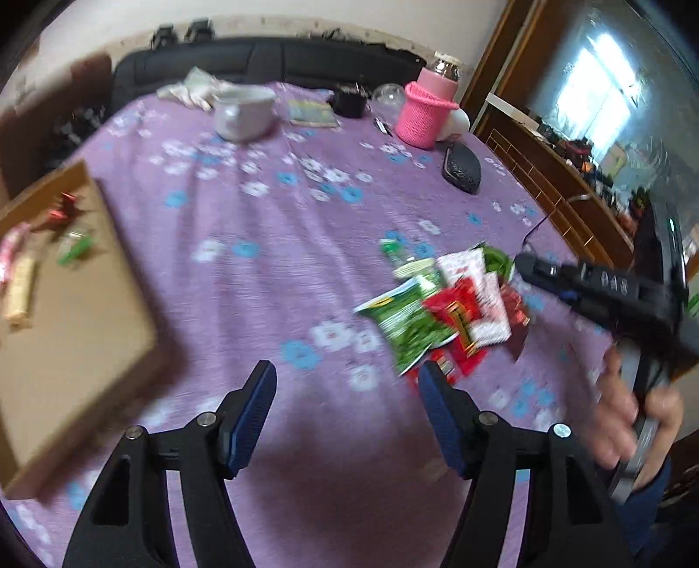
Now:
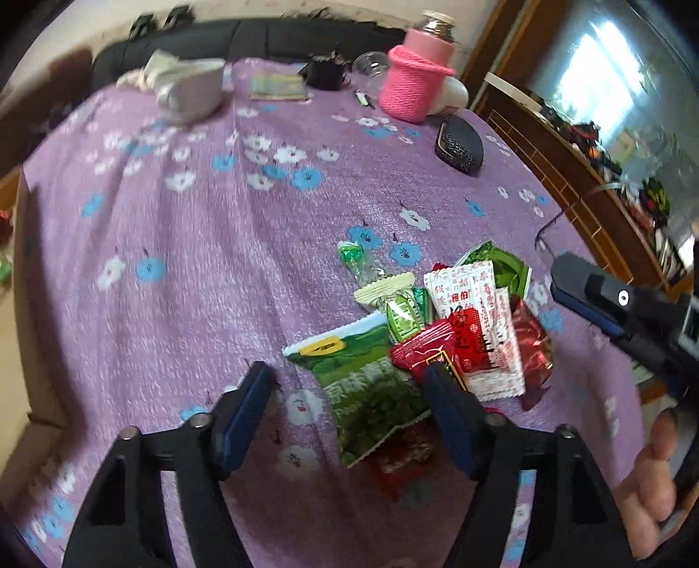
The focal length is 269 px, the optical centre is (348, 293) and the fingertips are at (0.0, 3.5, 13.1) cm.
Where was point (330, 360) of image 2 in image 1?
[383, 308]
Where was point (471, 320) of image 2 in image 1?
[470, 285]
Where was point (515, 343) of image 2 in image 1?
[502, 305]
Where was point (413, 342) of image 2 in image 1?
[435, 296]
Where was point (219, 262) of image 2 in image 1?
[300, 248]
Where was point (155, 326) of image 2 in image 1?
[257, 288]
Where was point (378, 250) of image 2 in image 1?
[406, 247]
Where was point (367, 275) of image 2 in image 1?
[402, 260]
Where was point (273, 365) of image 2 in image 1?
[345, 313]
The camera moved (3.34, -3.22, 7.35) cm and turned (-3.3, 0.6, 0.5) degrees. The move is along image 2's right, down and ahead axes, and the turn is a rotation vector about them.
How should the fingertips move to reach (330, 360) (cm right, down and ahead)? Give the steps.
Match in image 1: (383, 308)
Lens distortion: small
With the camera's turn undone = (383, 308) rotated by (3.3, -0.6, -0.5) degrees = (380, 292)
Parallax in y = 292 - 360 = -68 px
Pixels from centre = 292 - 293 = -1 px
Depth = (focal length * move down - pixels from centre * move ahead) / parallax = (269 * (-3.22) - (-1) * 7.35) / (-68) = (-866.18 - (-7.35)) / (-68) = -858.83 / (-68) = 12.6 cm
Right of the camera = (x - centre x) * depth / focal length = (330 - 348) * 12.6 / 269 = -0.8 cm
Down from the camera = (y - centre y) * depth / focal length = (360 - 293) * 12.6 / 269 = 3.1 cm
From the fingertips = (right, down, depth) - fingertips = (-0.8, 3.1, 12.6) - (0.0, 3.5, 13.1) = (-0.8, -0.4, -0.5) cm
Between the fingers? yes
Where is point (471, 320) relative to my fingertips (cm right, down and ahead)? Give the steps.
Match in image 1: (470, 285)
Lens distortion: small
With the camera's turn undone = (470, 285) rotated by (3.3, -0.6, -0.5) degrees = (467, 268)
Parallax in y = 268 - 320 = -52 px
Pixels from centre = 268 - 293 = -25 px
Depth = (focal length * move down - pixels from centre * move ahead) / parallax = (269 * (-3.22) - (-25) * 7.35) / (-52) = (-866.18 - (-183.75)) / (-52) = -682.43 / (-52) = 13.1 cm
Right of the camera ≈ 6.5 cm
Down from the camera ≈ 1.4 cm
From the fingertips = (right, down, depth) - fingertips = (6.5, 1.4, 13.1) - (0.0, 3.5, 13.1) = (6.5, -2.1, 0.0) cm
Between the fingers? no
